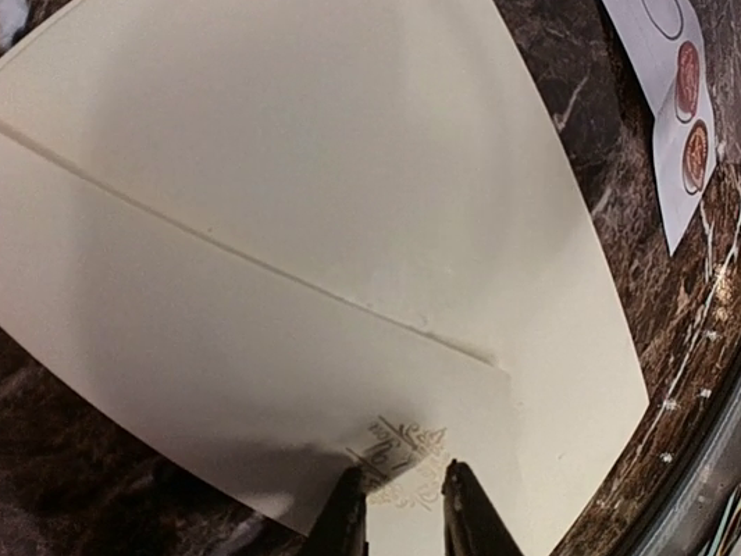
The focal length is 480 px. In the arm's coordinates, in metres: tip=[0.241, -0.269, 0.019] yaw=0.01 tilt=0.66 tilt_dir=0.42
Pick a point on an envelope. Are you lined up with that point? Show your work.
Envelope: pixel (275, 214)
Going straight down, the gripper lands at: (387, 467)
Error right in the image ≈ -0.020 m
Error up in the image ≈ 0.059 m
Image right, in the arm's axes = (cos(yaw), sin(yaw)) = (cos(0.01), sin(0.01)) = (1.000, 0.010)
Image up, in the arm's axes = (-sin(yaw), cos(yaw)) = (-0.010, 1.000)
Move = error right × image right + error up × image up = -0.020 × (1.000, 0.010) + 0.059 × (-0.010, 1.000) = (-0.021, 0.059) m
New position = tip + move = (0.241, -0.269) + (-0.021, 0.059) = (0.220, -0.210) m
Distance to move = √((-0.021)² + 0.059²) = 0.063 m
Lined up (within 0.02 m)? 0.063 ≥ 0.02, so no
